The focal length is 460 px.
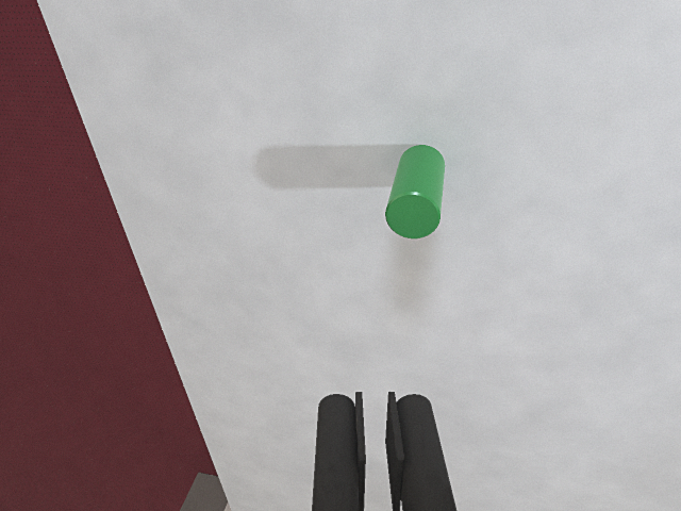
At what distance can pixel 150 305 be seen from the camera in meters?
1.73

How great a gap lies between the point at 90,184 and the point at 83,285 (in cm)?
50.4

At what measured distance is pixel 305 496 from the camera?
2.027 feet

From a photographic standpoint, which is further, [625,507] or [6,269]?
[6,269]

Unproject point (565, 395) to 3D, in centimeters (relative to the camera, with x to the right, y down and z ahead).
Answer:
(19.5, 12.1, 39.5)

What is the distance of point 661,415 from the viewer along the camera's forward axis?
0.39 metres

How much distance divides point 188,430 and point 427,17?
2.37 meters

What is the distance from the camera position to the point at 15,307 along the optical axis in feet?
6.38

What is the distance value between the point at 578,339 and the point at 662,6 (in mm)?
231

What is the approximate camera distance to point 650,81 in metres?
0.24

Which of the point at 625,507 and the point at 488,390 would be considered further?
the point at 625,507

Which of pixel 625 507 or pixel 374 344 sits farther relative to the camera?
pixel 625 507

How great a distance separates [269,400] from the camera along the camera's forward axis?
19.71 inches

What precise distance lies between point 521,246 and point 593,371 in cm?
13.9

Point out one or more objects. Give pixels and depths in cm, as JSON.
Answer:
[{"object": "cylinder", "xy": [416, 193], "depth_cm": 24.1}]

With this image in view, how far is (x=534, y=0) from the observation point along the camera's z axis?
23.3cm

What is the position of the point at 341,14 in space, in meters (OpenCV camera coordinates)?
(0.000, -0.136, 0.257)

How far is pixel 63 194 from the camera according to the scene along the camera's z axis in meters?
1.49
